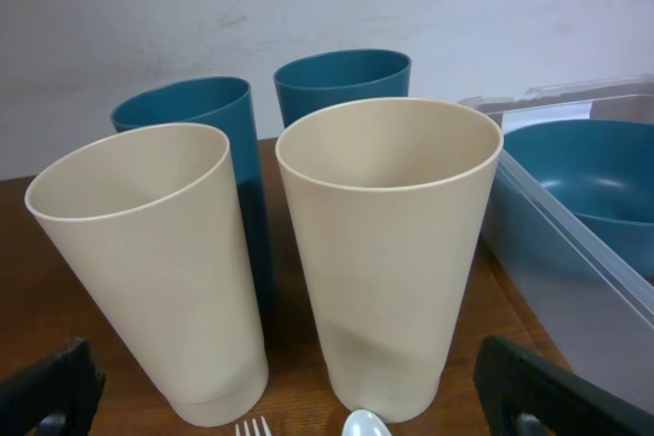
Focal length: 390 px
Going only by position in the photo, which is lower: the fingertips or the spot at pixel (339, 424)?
In the photo, the spot at pixel (339, 424) appears lower than the fingertips.
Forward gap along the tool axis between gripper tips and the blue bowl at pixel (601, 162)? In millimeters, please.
Still 285 mm.
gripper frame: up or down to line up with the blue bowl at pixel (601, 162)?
It's down.
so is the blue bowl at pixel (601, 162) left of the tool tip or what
No
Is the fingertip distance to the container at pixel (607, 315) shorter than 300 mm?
Yes
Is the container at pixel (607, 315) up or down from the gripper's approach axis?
Go down.
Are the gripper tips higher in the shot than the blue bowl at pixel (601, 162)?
No.
